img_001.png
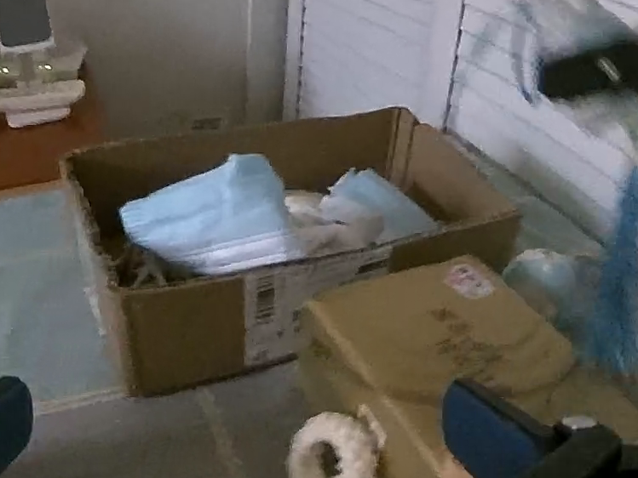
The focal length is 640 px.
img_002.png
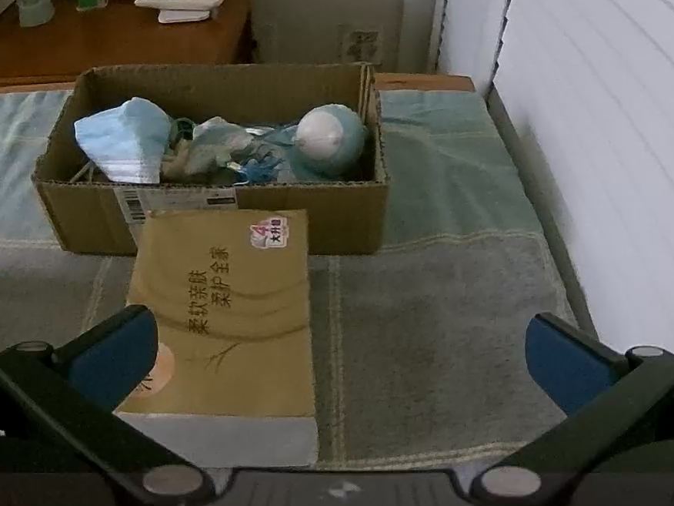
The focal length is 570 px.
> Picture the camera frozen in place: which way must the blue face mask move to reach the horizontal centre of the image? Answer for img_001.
Right
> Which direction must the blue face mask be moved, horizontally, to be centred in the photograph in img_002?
Right
